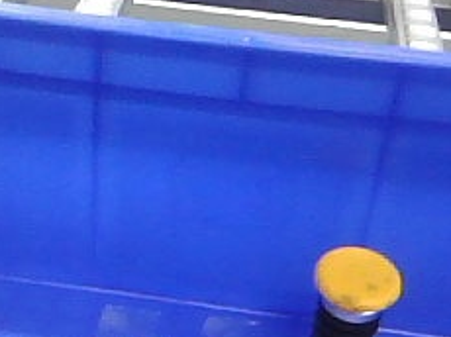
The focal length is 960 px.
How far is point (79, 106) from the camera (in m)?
0.451
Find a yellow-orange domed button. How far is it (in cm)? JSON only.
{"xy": [355, 279], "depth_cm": 41.7}
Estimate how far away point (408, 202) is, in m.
0.453
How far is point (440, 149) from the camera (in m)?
0.434
